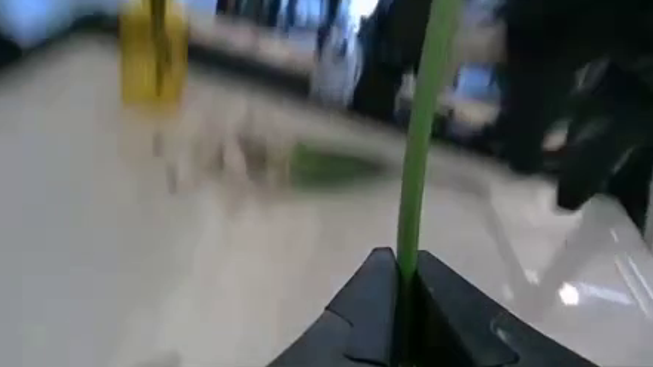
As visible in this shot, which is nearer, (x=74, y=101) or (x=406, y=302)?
(x=406, y=302)

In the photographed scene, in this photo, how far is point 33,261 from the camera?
32.7 centimetres

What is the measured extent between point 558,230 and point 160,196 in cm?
42.9

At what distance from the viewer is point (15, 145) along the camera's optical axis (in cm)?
41.5

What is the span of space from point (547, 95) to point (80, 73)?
49.8cm

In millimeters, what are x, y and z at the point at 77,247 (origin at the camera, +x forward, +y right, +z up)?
(345, -173, -45)

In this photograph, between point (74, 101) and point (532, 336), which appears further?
point (74, 101)

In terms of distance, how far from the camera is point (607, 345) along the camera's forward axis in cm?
40.1

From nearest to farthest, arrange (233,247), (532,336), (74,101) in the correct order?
(532,336) → (233,247) → (74,101)

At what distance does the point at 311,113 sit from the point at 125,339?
0.38m

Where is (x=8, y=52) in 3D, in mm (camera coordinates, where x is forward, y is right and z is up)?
(489, -311, 128)

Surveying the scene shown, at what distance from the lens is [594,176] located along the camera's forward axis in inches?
9.09

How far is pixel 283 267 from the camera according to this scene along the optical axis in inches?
14.98

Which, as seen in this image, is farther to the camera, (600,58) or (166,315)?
(166,315)

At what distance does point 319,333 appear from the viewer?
68 millimetres

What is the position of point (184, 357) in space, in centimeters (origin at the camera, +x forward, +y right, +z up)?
(29.7, -8.6, -10.6)

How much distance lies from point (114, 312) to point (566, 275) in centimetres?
41.1

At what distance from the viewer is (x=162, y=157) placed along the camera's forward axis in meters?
0.45

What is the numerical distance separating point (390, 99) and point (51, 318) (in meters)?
0.43

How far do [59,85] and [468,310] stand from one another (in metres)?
0.54

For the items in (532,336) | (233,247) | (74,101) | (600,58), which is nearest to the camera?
(532,336)

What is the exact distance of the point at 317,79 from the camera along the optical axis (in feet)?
2.14

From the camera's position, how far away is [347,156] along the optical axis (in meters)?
0.54
